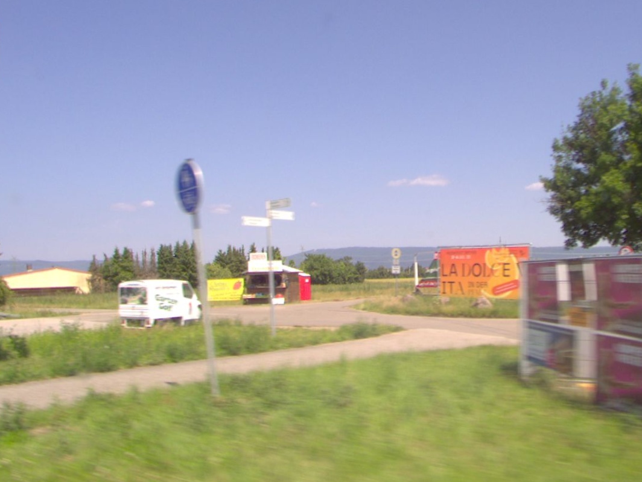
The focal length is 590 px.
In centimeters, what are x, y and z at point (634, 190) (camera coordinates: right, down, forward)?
(1456, -228, 2639)

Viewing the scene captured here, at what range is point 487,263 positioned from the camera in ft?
93.6

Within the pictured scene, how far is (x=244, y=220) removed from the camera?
45.6ft

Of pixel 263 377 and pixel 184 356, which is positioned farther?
pixel 184 356

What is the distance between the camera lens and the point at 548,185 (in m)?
30.9

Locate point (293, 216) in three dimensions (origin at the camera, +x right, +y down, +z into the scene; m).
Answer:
(-0.67, -0.59, 15.58)

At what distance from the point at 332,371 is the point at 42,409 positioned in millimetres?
3616

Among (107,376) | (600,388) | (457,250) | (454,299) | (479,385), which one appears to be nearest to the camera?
(600,388)

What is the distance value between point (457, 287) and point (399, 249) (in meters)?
5.75

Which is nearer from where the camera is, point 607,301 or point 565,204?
point 607,301

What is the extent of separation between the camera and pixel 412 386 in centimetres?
764

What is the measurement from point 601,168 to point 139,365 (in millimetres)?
24933

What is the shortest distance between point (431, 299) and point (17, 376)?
2157cm

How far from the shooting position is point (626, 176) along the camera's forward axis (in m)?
26.9

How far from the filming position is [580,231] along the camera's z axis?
31250 millimetres

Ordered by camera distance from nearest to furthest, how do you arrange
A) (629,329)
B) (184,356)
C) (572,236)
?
(629,329) < (184,356) < (572,236)

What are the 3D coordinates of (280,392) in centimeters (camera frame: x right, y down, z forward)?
(-48, 177, 716)

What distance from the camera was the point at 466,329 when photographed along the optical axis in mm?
17706

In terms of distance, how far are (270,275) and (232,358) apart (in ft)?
106

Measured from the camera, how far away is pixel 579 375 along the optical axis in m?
7.31

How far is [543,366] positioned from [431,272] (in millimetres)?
25926

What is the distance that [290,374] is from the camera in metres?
8.57

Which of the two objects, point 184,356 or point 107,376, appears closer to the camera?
point 107,376
